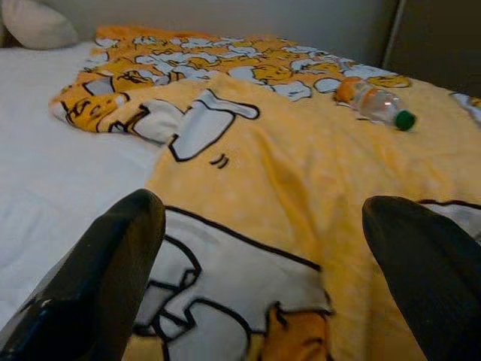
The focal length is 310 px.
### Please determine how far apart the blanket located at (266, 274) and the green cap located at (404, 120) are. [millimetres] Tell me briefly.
Approximately 328 mm.

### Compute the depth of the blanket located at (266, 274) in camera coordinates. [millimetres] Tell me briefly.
299 mm or so.

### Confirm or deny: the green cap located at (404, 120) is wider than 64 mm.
no

